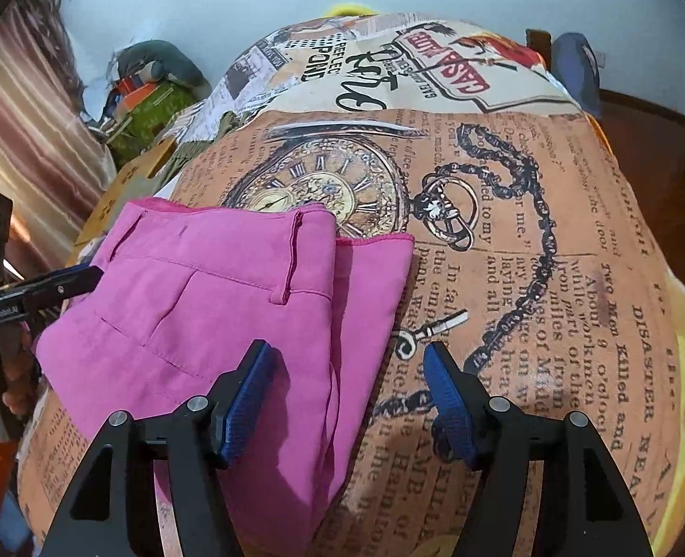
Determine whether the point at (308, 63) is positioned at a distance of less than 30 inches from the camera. yes
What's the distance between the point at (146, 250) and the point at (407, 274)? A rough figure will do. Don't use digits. seven inches
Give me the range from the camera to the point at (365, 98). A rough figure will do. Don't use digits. eleven inches
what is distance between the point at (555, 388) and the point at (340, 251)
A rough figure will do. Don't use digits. five inches
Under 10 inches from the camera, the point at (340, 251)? yes
